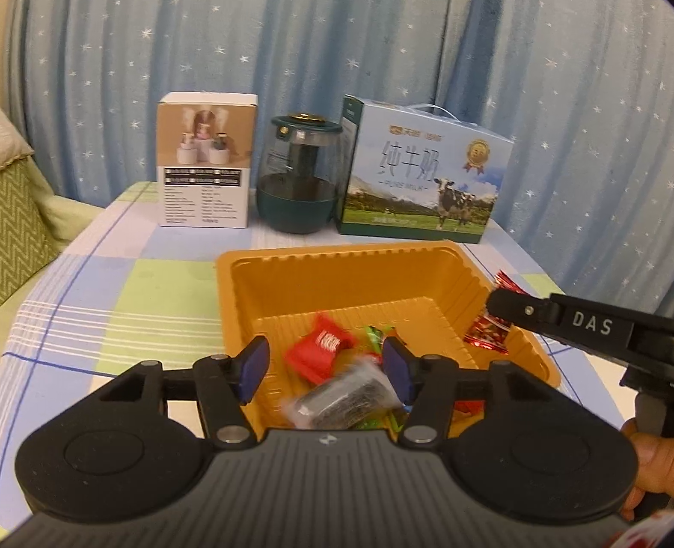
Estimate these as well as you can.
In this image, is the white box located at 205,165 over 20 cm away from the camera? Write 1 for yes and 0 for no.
1
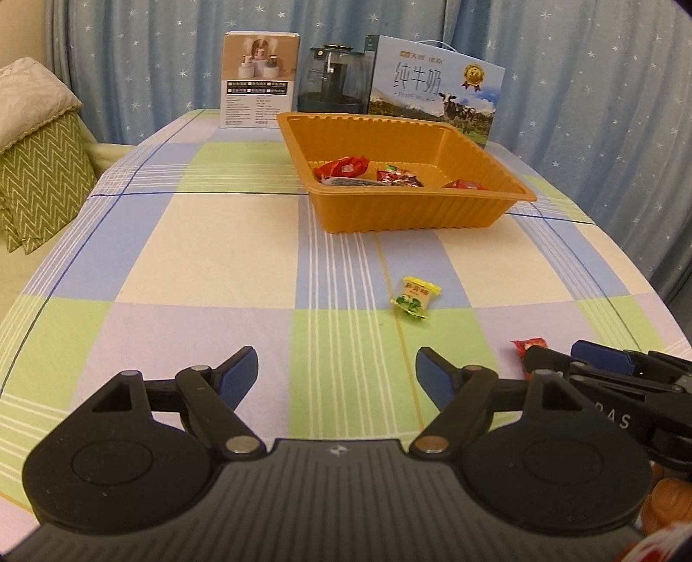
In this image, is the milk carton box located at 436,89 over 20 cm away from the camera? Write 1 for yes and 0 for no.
1
